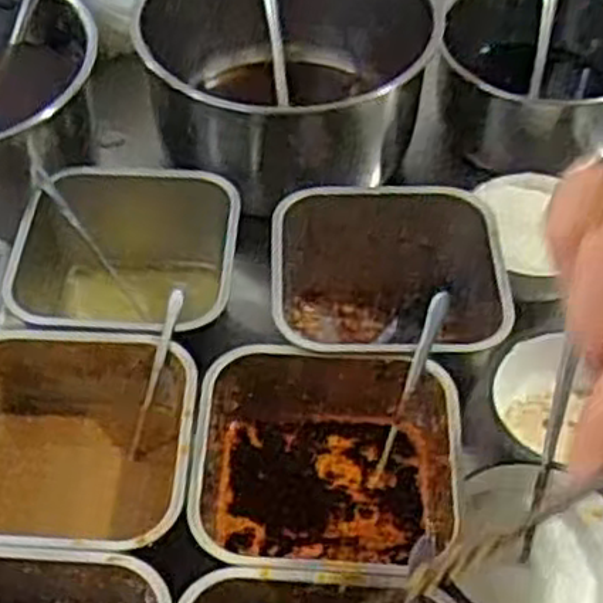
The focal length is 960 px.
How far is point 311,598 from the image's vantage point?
52.7 cm

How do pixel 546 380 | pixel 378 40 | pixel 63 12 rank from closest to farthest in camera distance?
1. pixel 546 380
2. pixel 63 12
3. pixel 378 40

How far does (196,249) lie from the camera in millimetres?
796

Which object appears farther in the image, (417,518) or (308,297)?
(308,297)

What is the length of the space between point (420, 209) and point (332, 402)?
0.594ft

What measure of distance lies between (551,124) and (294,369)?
1.208 ft

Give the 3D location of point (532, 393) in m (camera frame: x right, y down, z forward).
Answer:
(0.169, 0.069, 0.725)

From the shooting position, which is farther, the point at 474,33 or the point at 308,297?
the point at 474,33

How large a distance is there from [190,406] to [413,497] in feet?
0.519

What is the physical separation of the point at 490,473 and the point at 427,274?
203 millimetres

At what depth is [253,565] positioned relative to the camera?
20.74 inches

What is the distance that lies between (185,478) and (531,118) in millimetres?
476

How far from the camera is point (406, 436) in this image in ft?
2.165

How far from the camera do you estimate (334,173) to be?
0.857m

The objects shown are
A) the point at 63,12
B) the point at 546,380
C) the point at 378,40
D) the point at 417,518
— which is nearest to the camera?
the point at 417,518

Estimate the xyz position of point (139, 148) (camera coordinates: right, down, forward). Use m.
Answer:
(-0.162, -0.152, 0.965)

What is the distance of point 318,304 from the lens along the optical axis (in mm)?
792

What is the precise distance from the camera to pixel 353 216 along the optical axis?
0.752 metres

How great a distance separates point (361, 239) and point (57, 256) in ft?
0.812

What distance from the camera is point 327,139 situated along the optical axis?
80.0 centimetres

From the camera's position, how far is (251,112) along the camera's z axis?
75.6 cm

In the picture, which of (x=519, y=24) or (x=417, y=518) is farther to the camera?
(x=519, y=24)

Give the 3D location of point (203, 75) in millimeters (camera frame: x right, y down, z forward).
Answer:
(-98, -222, 965)
